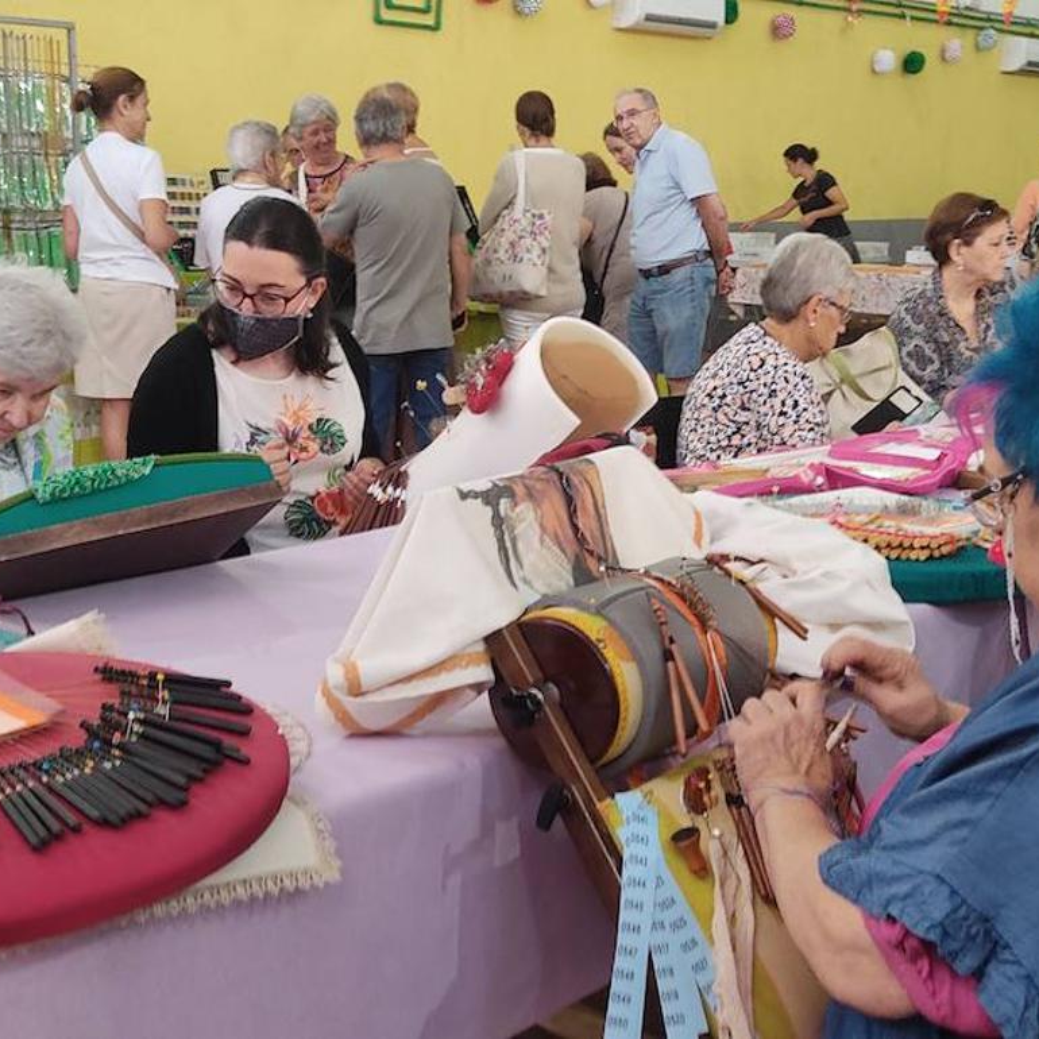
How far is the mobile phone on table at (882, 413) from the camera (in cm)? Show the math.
Edge pixels: (856, 435), (912, 389)
Actual size ≈ 18.8 cm
Size in pixels = √((912 − 856)² + (435 − 389)²) = 72 px
Focal length ≈ 1350 px
Depth = focal length × actual size / size in pixels = 1350 × 18.8 / 72 = 352.5 cm
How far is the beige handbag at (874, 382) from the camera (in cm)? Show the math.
Edge pixels: (828, 435), (922, 389)
Actual size ≈ 27.1 cm
Size in pixels = √((922 − 828)² + (435 − 389)²) = 105 px
Depth = focal length × actual size / size in pixels = 1350 × 27.1 / 105 = 348.4 cm
